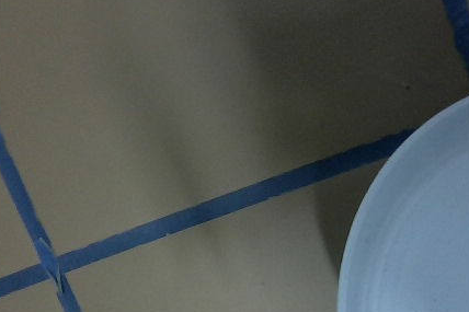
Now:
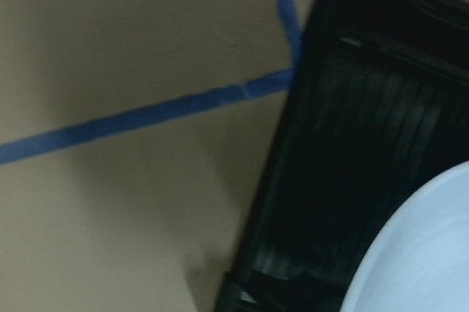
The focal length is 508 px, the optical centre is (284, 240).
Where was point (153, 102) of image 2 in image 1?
[324, 156]
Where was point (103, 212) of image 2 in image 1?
[278, 269]
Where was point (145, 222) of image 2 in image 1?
[319, 278]
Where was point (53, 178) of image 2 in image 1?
[230, 239]
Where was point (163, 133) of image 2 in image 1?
[335, 186]
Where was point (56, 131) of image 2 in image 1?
[232, 193]
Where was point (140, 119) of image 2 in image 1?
[312, 175]
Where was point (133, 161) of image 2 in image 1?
[305, 217]
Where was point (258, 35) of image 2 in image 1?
[433, 73]
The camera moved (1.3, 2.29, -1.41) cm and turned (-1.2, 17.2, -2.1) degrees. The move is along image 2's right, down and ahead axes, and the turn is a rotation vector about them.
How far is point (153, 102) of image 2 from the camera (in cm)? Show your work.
Same point in image 1: (324, 156)
Lens distortion: small
With the camera's turn undone = (324, 156) rotated by (1.2, -17.2, 2.1) degrees = (173, 142)
Shift in y = 142 - 102 = 40 px
Pixels from centre = 142 - 240 = -98 px
Depth = (focal length * move down - pixels from centre * move ahead) / shift = (508 * 2.29 - (-98) * (-1.41)) / 40 = (1163.32 - 138.18) / 40 = 1025.14 / 40 = 25.6 cm
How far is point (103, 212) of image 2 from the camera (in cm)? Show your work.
Same point in image 1: (278, 269)
Lens distortion: small
With the camera's turn undone = (278, 269) rotated by (1.2, -17.2, 2.1) degrees = (119, 256)
Shift in y = 256 - 212 = 44 px
Pixels from centre = 256 - 240 = 16 px
Depth = (focal length * move down - pixels from centre * move ahead) / shift = (508 * 2.29 - 16 * (-1.41)) / 44 = (1163.32 - (-22.56)) / 44 = 1185.88 / 44 = 27.0 cm
